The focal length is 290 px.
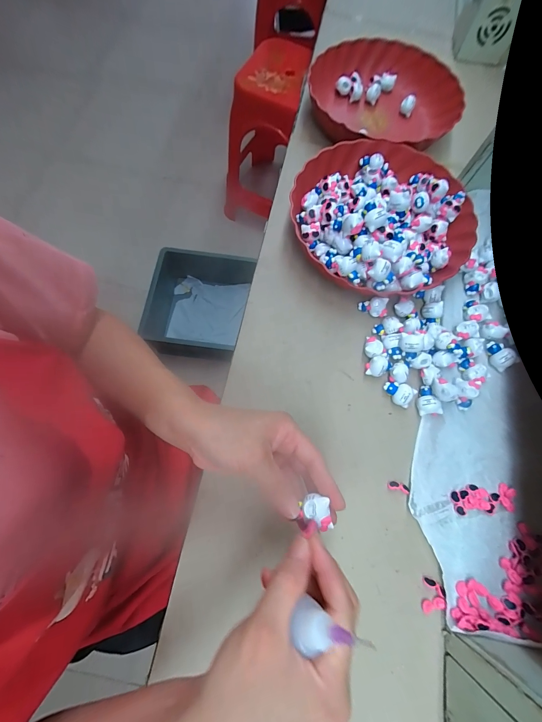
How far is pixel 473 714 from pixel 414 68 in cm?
83.5

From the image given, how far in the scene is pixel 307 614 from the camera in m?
0.164

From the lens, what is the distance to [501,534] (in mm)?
298

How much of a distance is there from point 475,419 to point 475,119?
66.5cm

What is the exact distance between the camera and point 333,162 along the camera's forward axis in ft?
1.383

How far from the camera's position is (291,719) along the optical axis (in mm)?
145

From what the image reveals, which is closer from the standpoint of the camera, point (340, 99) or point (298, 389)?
point (298, 389)

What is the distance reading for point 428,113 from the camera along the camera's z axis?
0.500 meters

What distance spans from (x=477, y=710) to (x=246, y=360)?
1.215 feet

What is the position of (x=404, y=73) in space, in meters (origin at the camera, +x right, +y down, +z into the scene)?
(0.229, -0.496, 0.498)

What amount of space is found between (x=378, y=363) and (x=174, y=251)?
0.959 meters

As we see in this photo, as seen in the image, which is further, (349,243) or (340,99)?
(340,99)

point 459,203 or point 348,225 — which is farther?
point 459,203

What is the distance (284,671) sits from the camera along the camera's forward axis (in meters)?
0.153

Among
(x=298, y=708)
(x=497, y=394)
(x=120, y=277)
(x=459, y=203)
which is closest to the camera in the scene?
(x=298, y=708)

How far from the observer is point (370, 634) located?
28.8cm

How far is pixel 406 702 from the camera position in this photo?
0.875 ft

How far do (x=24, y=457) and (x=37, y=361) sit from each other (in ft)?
0.193

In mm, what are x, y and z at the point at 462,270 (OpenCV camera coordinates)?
(252, -119, 380)

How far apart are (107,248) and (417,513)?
1913 millimetres

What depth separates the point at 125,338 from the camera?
308 mm

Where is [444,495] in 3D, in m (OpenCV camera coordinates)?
(0.188, 0.145, 0.313)

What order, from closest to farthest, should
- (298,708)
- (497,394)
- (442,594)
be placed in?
(298,708) → (442,594) → (497,394)
